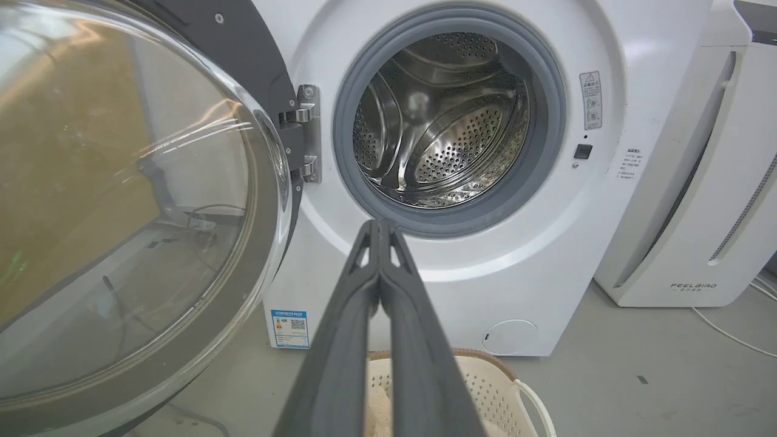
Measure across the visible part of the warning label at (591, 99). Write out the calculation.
Real size ≈ 7.9 cm
Edges: (589, 72), (594, 128)
Apparent size = √((594 - 589)² + (128 - 72)²) = 56 px
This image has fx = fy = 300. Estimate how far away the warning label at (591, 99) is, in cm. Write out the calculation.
Distance from the camera = focal length × real size / apparent size = 300 × 7.9 / 56 = 42.3 cm
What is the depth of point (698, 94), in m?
0.585
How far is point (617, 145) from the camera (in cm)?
41.3
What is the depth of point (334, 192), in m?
0.469
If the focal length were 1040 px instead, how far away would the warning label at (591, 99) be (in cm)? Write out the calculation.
Distance from the camera = focal length × real size / apparent size = 1040 × 7.9 / 56 = 146.7 cm
